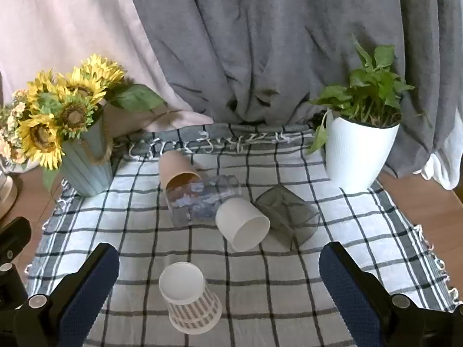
**Splitting the image with a vertical line between the tan cup at (176, 171) and the white planter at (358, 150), is the tan cup at (176, 171) in the right or left part?
A. left
B. right**
A

**Which vertical edge of the picture, left or right, is nearest to the white planter?
A. left
B. right**
B

